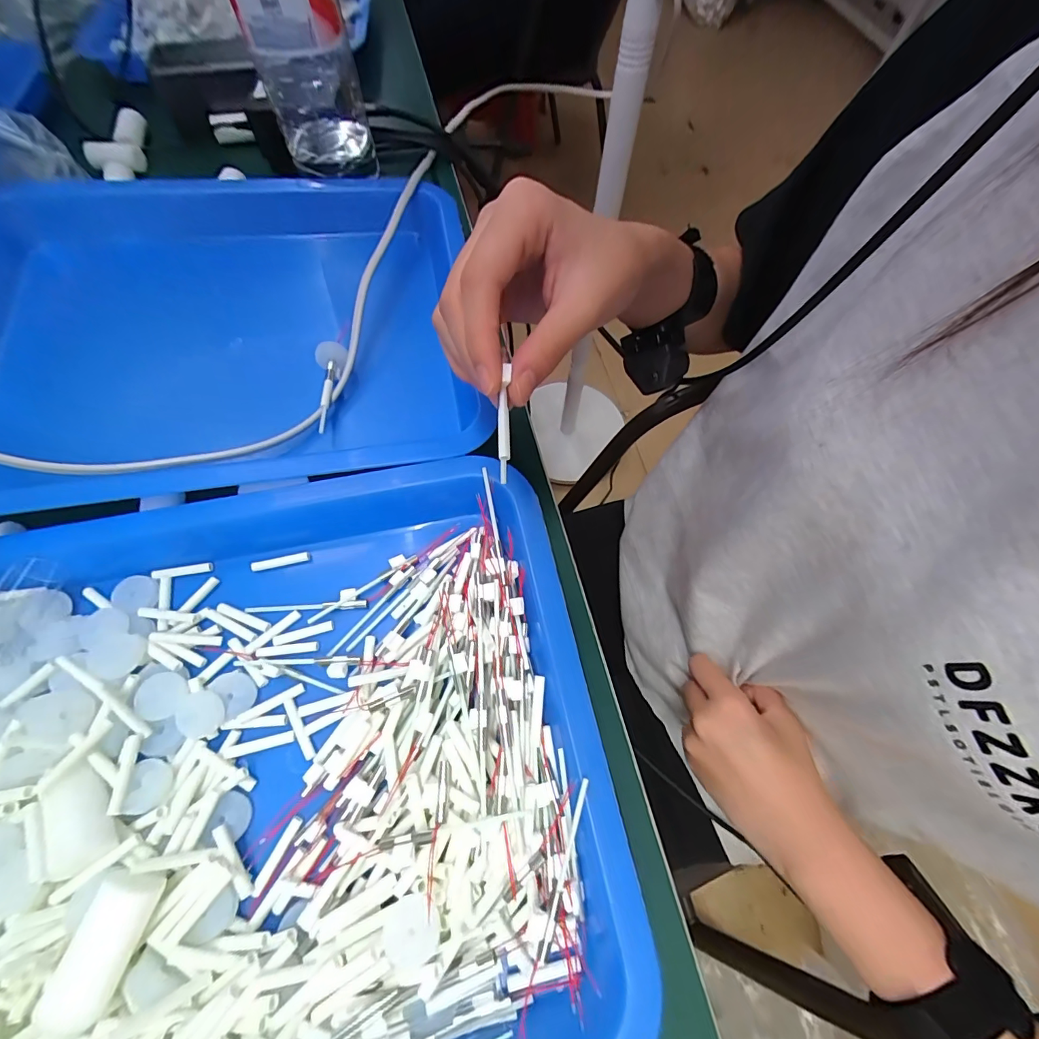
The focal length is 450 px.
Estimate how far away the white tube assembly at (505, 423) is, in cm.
18.3
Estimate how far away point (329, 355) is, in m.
0.289
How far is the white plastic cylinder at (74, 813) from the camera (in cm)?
18.1
